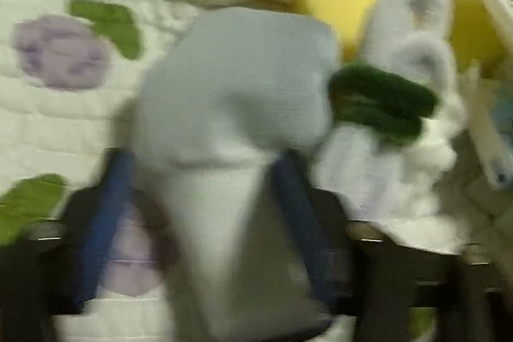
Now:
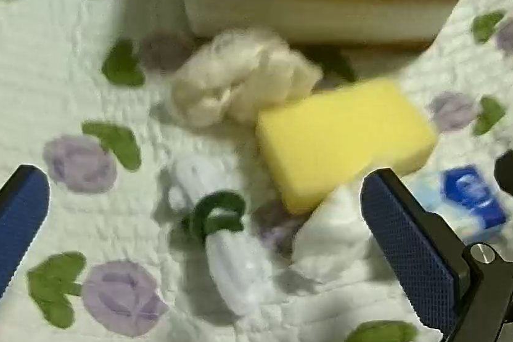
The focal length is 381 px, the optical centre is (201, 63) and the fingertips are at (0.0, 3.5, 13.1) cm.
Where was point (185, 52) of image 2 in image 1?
out of view
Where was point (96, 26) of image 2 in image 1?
out of view
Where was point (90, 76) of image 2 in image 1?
out of view
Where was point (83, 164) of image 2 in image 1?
[66, 52]
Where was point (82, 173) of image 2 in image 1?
[65, 64]
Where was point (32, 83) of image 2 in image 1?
out of view
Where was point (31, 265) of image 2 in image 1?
out of view
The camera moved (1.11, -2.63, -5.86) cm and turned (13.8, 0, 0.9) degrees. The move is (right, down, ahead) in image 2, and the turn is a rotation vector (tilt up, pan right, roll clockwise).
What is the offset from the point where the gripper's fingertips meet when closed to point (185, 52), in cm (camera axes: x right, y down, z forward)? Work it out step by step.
Match in image 1: out of view, so can't triangulate
Depth by eye: about 30.2 cm
Right of the camera = (x - centre x) * depth / focal length = (185 - 201) * 30.2 / 381 = -1.3 cm
Down from the camera = (y - centre y) * depth / focal length = (52 - 63) * 30.2 / 381 = -0.9 cm
From the fingertips = (right, down, depth) - fingertips = (-1.3, -0.9, 30.2) - (0.0, 3.5, 13.1) = (-1.3, -4.4, 17.1) cm
Would the fingertips close on that exact spot? no
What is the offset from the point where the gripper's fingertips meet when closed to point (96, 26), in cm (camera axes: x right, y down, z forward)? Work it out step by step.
Match in image 1: out of view, so can't triangulate
Depth by eye: about 31.1 cm
Right of the camera: about -8.9 cm
Down from the camera: about -3.1 cm
From the fingertips = (right, down, depth) - fingertips = (-8.9, -3.1, 31.1) - (0.0, 3.5, 13.1) = (-8.9, -6.6, 18.0) cm
Would the fingertips close on that exact spot? no
